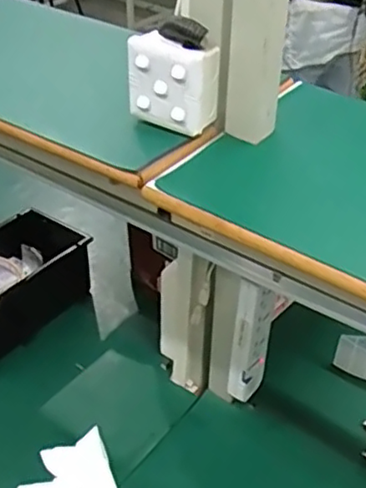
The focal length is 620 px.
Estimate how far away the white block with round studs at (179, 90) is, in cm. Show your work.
Edge pixels: (157, 30), (157, 125)
Physical size ≈ 9.8 cm
Size in the image = 125 - 30 = 95 px
Distance = focal length × physical size / size in the image = 620 × 9.8 / 95 = 64.0 cm
